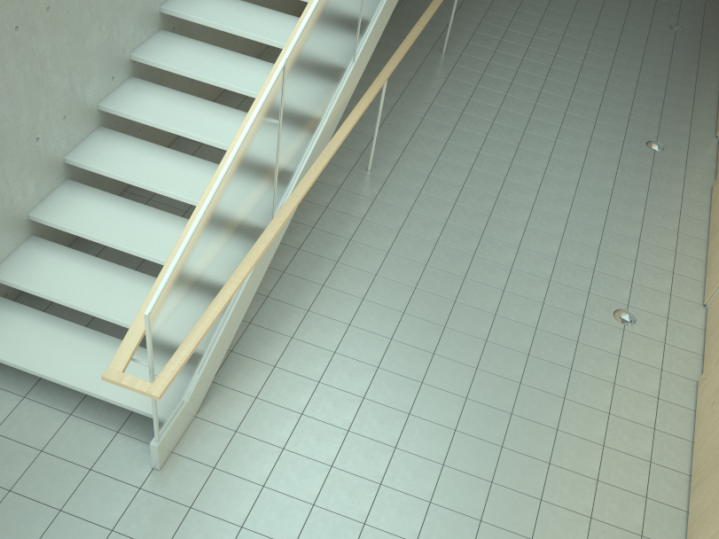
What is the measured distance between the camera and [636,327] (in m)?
6.10

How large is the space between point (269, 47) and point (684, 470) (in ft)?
20.0

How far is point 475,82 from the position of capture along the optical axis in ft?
29.4

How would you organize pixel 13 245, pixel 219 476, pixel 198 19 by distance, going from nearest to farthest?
pixel 219 476 → pixel 13 245 → pixel 198 19

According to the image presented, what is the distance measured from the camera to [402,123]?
803 centimetres

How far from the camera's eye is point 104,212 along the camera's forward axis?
536cm

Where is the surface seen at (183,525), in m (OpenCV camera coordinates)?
(-1.00, 1.40, 4.02)

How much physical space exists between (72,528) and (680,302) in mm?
5032

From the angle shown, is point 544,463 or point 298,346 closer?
point 544,463

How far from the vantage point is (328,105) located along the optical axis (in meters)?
5.79

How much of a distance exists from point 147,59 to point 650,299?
4.27m

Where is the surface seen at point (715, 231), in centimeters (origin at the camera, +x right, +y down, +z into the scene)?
(310, -28, 713)

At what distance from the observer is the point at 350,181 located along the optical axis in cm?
709

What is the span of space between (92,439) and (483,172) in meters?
4.56

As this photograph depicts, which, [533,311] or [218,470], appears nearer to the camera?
[218,470]

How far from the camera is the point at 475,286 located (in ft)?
20.3

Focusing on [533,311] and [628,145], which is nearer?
[533,311]

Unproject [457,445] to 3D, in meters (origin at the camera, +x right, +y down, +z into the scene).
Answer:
(0.65, 1.11, 4.83)

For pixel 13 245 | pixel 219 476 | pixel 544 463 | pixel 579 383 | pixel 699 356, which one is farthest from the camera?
pixel 699 356

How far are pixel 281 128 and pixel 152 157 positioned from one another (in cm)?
126

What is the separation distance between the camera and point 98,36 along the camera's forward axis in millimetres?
5648

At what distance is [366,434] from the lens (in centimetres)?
478

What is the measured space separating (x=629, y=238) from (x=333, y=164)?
8.78ft
